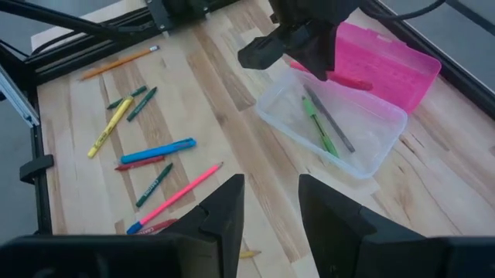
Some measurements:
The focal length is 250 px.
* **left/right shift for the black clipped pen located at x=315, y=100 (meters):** 0.11 to the right
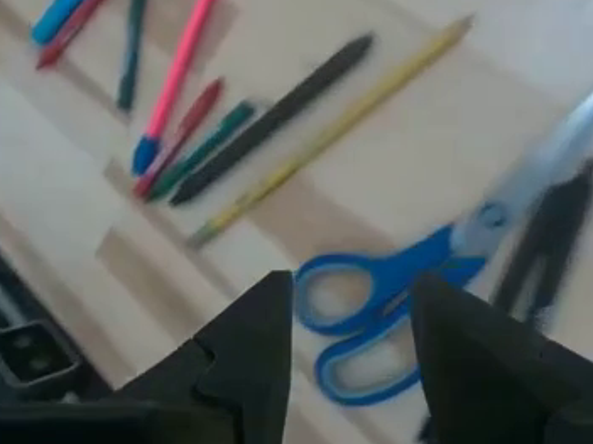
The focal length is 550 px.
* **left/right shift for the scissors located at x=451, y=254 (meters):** 0.06 to the right
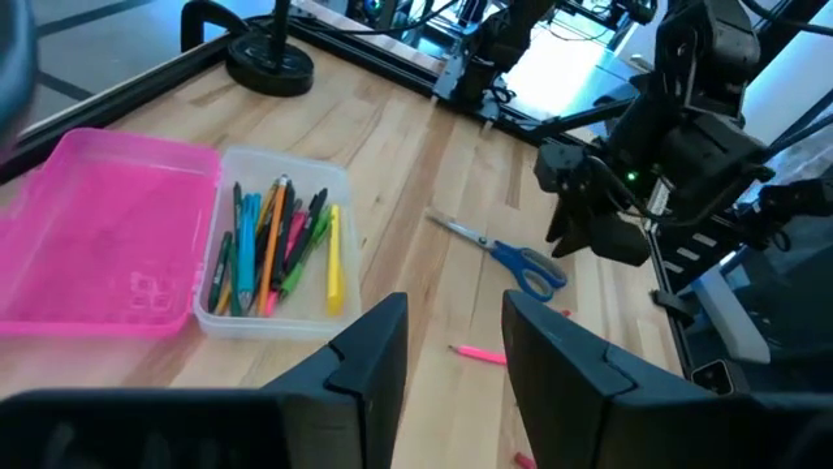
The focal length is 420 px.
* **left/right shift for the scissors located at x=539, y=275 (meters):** 0.14 to the right
